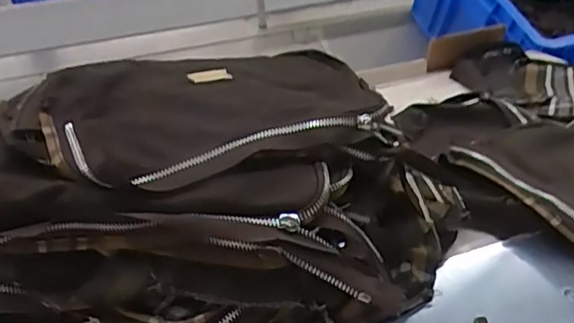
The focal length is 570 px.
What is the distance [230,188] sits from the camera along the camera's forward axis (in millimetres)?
343

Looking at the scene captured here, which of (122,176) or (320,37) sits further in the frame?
(320,37)

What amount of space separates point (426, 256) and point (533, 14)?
2.647 feet

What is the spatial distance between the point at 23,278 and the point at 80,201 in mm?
63

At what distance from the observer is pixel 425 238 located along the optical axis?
431mm

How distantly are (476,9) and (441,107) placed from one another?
14.40 inches

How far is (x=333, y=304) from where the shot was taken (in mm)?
404

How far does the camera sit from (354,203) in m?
0.385

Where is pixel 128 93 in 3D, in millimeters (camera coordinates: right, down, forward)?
(-119, -51, 425)

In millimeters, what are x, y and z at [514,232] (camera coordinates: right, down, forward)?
(190, 60, 471)

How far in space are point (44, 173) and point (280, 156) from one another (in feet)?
0.490

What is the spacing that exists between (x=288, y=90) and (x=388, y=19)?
90.3 cm

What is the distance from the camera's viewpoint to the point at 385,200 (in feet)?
1.447

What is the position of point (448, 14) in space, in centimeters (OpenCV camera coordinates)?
(30.6, -27.7, 106.8)

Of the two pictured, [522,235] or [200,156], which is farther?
[522,235]

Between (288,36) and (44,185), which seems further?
(288,36)

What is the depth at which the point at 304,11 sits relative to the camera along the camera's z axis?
1.189 m

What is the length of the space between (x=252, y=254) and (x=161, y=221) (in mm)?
57

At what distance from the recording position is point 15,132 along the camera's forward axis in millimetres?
376

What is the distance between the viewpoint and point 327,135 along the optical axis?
1.240ft

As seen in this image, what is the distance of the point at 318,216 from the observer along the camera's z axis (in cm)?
34.3

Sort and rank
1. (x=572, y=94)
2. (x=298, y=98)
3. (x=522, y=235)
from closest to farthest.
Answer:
1. (x=298, y=98)
2. (x=522, y=235)
3. (x=572, y=94)

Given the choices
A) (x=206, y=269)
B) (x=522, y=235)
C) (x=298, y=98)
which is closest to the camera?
(x=206, y=269)
